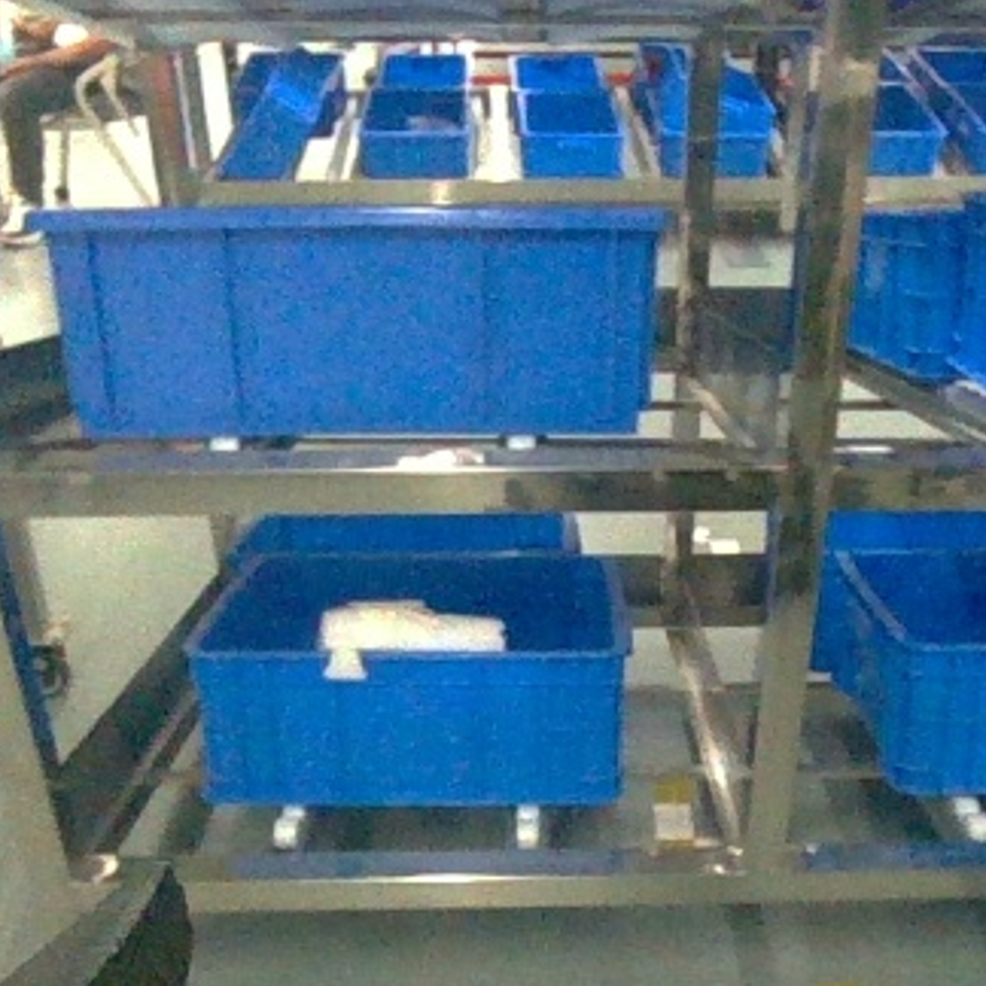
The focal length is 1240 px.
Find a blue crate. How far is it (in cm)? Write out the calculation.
Location: (515, 725)
Opposite edges: (199, 681), (622, 681)
Apparent size = 622 − 199 = 423 px
Real size ≈ 39.8 cm
Distance from the camera = focal length × real size ÷ apparent size = 1240 × 39.8 ÷ 423 = 116.7 cm
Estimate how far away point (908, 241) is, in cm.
126.3
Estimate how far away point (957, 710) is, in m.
1.211
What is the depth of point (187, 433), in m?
0.958
